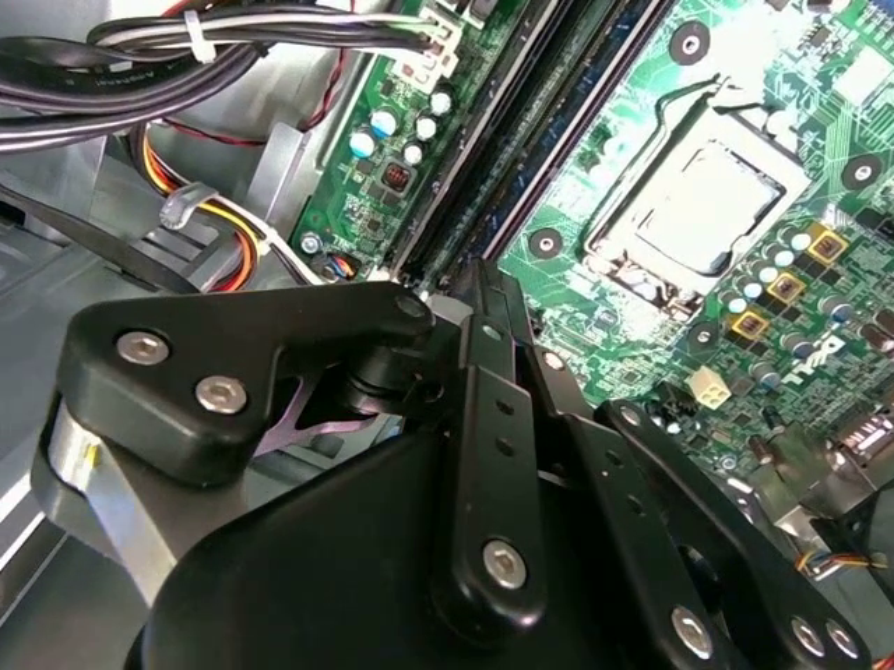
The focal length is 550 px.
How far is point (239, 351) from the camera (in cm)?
8.1
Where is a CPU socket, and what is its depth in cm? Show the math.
Location: (713, 182)
Endpoints: (636, 292), (749, 123)
Span in the image = √((749 - 636)² + (292 - 123)²) = 203 px
Real span ≈ 6.6 cm
Depth = focal length · real span / span in the image = 550 · 6.6 / 203 = 17.9 cm
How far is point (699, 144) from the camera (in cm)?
17.7
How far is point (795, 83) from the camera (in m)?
0.170
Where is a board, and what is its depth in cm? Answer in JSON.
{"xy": [622, 348], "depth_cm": 22.3}
